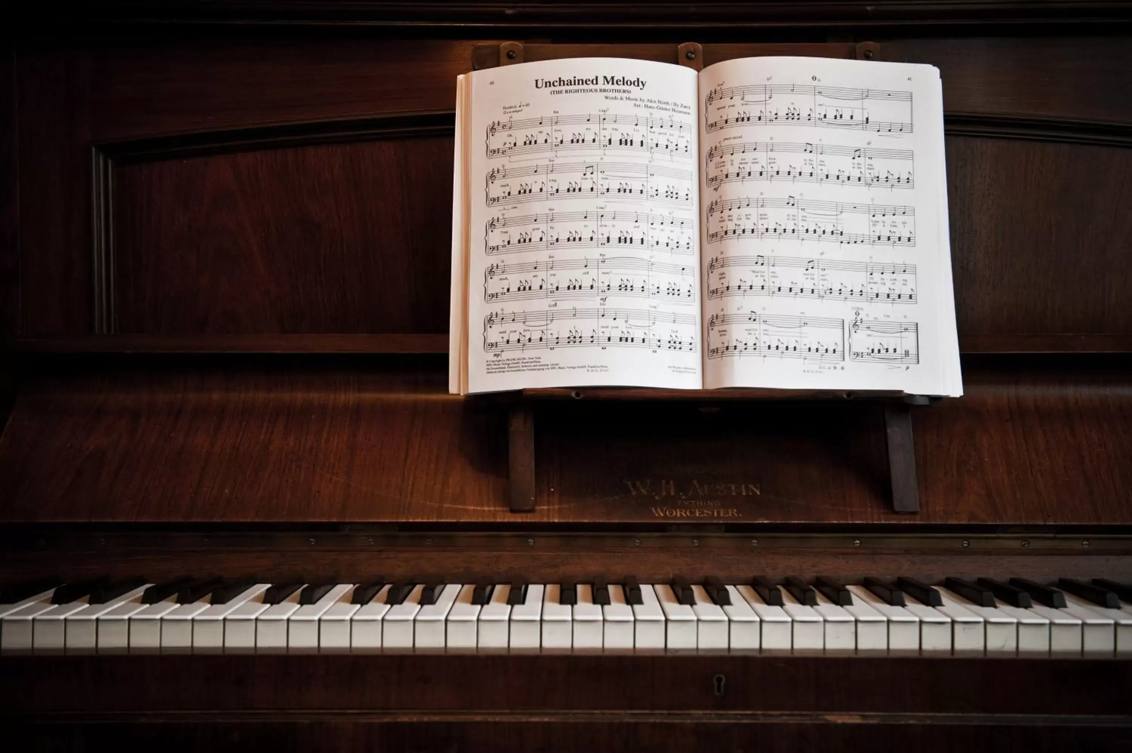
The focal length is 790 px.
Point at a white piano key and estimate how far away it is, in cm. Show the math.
Location: (89, 621)
Edge pixels: (65, 644), (152, 583)
Apparent span = √((152 - 65)² + (644 - 583)²) = 106 px
Real span ≈ 8.1 cm
Depth = focal length × real span / apparent span = 790 × 8.1 / 106 = 60.4 cm
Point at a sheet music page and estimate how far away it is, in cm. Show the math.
Location: (824, 228)
Edge pixels: (804, 58), (845, 389)
Apparent span = √((845 - 804)² + (389 - 58)²) = 334 px
Real span ≈ 29.8 cm
Depth = focal length × real span / apparent span = 790 × 29.8 / 334 = 70.5 cm
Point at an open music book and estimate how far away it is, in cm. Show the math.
Location: (703, 225)
Edge pixels: (454, 221), (943, 230)
Apparent span = √((943 - 454)² + (230 - 221)²) = 489 px
Real span ≈ 43.6 cm
Depth = focal length × real span / apparent span = 790 × 43.6 / 489 = 70.4 cm
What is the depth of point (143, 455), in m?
0.738
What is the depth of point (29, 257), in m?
0.809
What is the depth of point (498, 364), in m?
0.683
